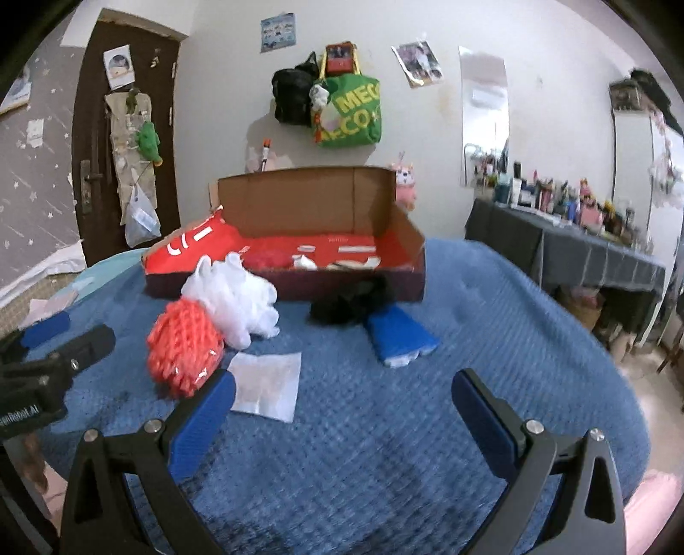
[request] 30 cm: is pixel (493, 345) farther than that from the camera? Yes or no?
[reply] No
[request] How far from the camera would you say pixel (196, 398) is? Give it in cm. Roughly is fine.
[reply] Pixel (196, 398) sits 8 cm from the camera.
[request] Hey, which is nearer the camera, pixel (246, 438) or pixel (546, 309)?
[reply] Between pixel (246, 438) and pixel (546, 309), the one that comes first in depth is pixel (246, 438).
[request] What's the distance from my viewpoint to pixel (513, 124)? Give it in cm. Roughly is fine.
[reply] The depth of pixel (513, 124) is 101 cm.
[request] In this photo, does pixel (305, 121) lie less than 50 cm from the point the shot was taken from? Yes or no?
[reply] No
